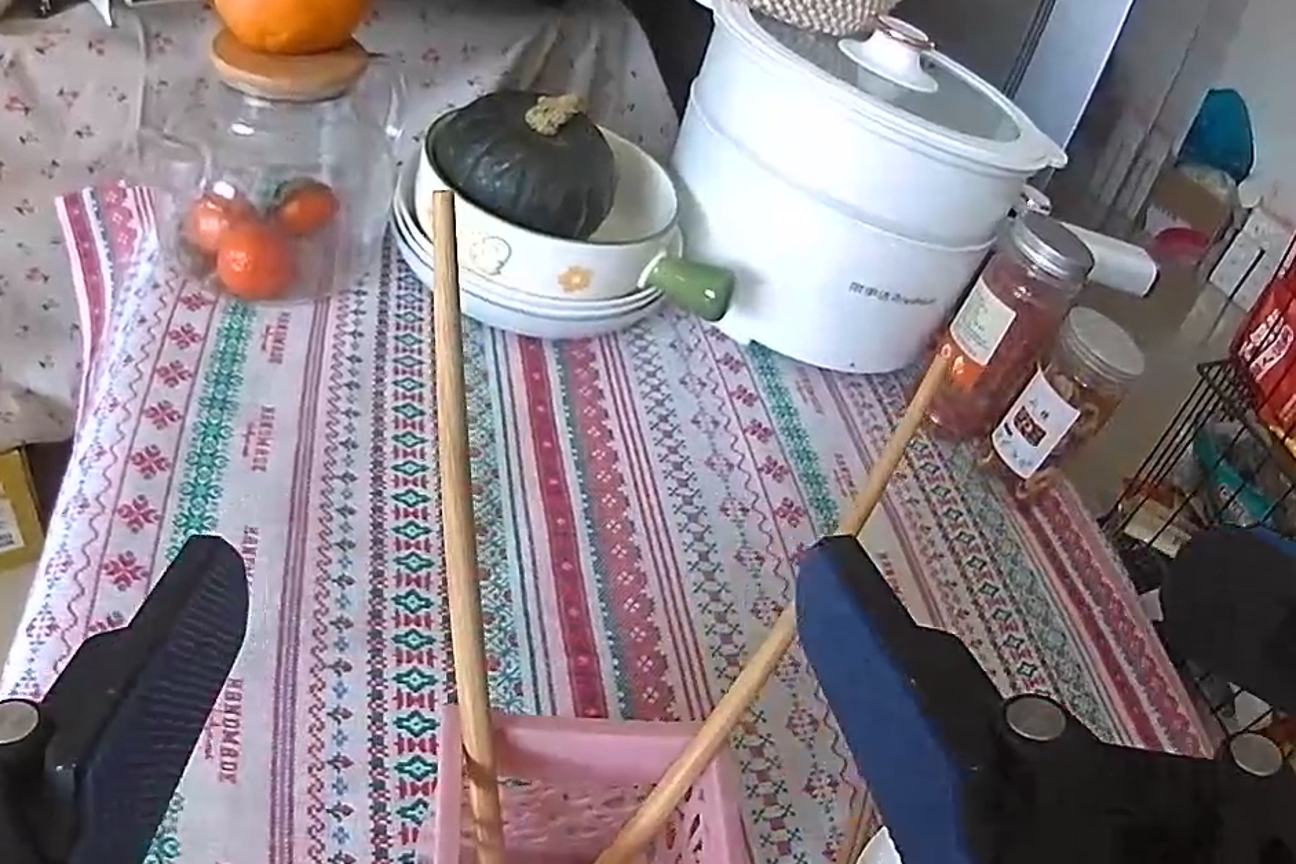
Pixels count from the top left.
true length of the squash at (x=533, y=160): 10.8 cm
range to the squash at (x=533, y=160): 43.9 cm
